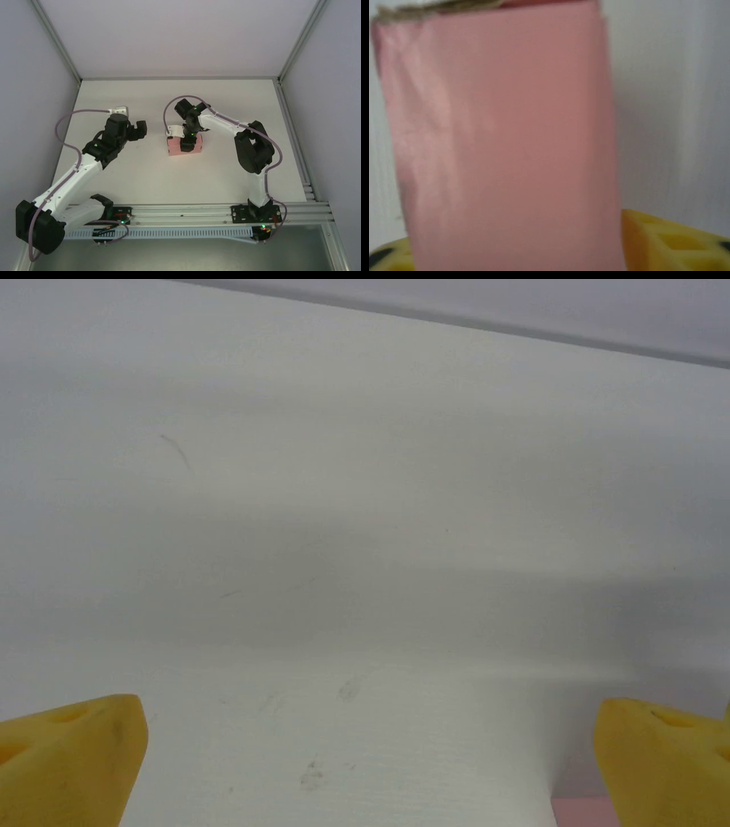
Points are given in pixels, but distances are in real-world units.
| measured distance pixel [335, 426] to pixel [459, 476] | 114 mm |
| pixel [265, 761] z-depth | 254 mm |
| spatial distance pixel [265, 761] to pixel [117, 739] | 187 mm |
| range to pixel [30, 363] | 366 mm |
